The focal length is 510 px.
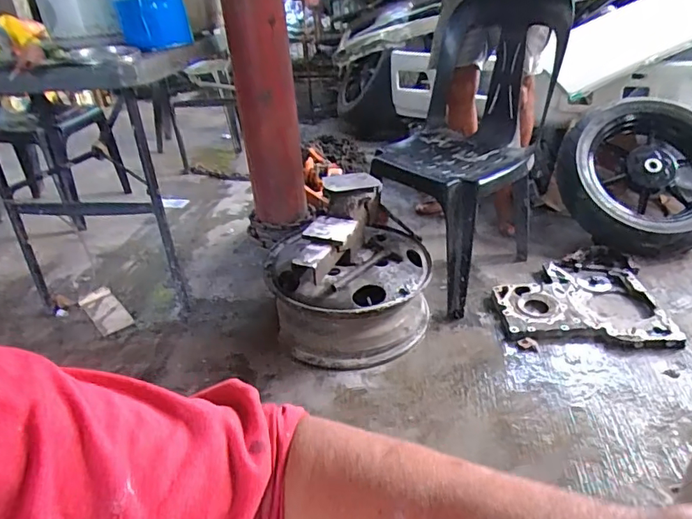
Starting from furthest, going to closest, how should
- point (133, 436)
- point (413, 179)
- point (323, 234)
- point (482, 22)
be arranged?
point (482, 22)
point (413, 179)
point (323, 234)
point (133, 436)

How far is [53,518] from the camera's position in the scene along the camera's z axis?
212mm

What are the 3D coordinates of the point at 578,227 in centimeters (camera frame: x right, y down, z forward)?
(83.6, -11.5, 182.1)

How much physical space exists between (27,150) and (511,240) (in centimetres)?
193.1

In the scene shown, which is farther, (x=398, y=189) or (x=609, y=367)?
(x=398, y=189)

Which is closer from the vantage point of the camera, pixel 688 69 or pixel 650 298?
pixel 650 298

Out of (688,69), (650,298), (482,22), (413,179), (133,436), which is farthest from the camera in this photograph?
(688,69)

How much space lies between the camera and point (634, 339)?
4.180ft

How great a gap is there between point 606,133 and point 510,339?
0.955m

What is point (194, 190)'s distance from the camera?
8.553 feet

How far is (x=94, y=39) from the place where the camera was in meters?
1.430

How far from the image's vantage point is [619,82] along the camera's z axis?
6.811ft

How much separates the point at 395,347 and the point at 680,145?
1393mm

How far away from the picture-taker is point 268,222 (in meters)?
1.707

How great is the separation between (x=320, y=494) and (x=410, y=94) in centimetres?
258.6

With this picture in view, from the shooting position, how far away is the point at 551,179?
204.7cm

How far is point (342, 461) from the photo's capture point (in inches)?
10.35

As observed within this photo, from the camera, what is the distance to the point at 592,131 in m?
1.788

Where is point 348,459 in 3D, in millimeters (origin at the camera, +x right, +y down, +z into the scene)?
(1, 103, 263)

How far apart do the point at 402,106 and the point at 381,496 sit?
2647 mm

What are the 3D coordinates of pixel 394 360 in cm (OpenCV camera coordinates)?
(12.1, 25.4, 128.1)

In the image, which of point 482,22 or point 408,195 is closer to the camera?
point 482,22

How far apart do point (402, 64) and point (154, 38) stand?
1.520 metres
